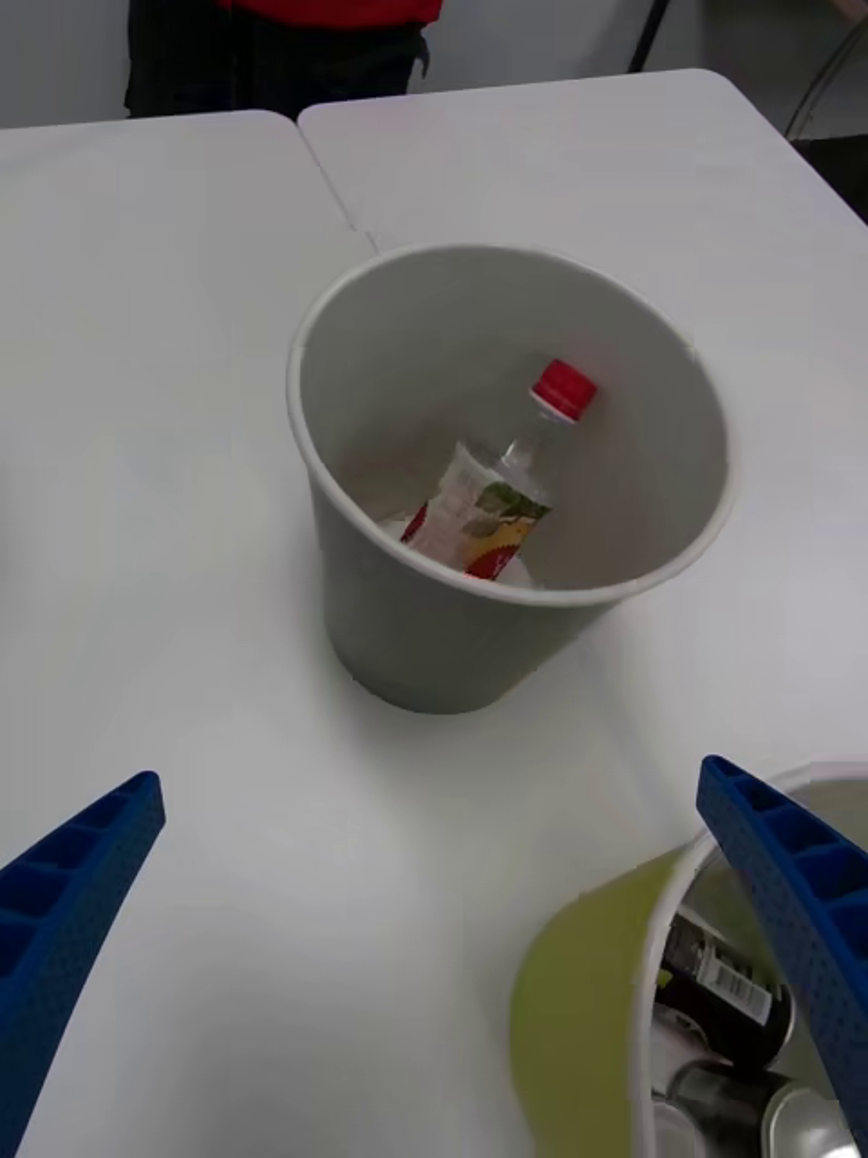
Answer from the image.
Before I do anything, I need to know how wide the red cap at column 561, row 388 is.

3.0 centimeters

I want to know how far the can at column 740, row 1010 is from the camera.

36.9 centimeters

